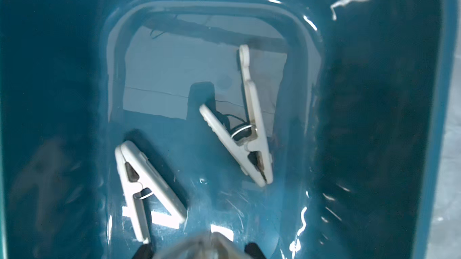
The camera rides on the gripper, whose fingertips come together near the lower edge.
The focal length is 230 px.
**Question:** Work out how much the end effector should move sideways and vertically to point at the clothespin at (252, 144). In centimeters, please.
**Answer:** 3.0 centimetres to the right, 1.8 centimetres up

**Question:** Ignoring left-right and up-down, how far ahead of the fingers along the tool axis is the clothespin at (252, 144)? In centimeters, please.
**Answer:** Roughly 5.5 centimetres

